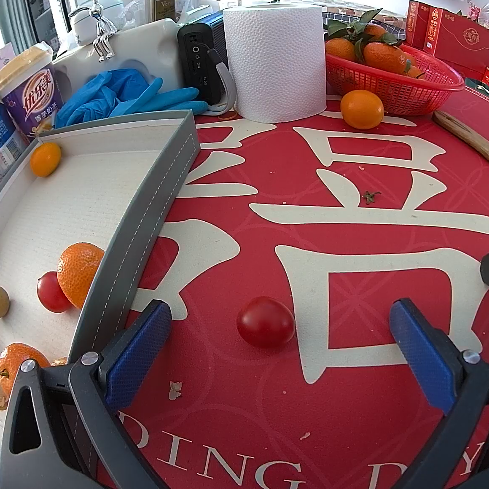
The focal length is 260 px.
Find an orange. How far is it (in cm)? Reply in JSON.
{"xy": [80, 259], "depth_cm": 9.2}
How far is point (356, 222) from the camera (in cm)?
14.3
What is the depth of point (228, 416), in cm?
8.6
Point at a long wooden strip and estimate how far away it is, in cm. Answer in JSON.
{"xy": [458, 128], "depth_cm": 19.8}
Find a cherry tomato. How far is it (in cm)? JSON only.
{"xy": [265, 322], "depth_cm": 9.5}
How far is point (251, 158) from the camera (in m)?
0.18
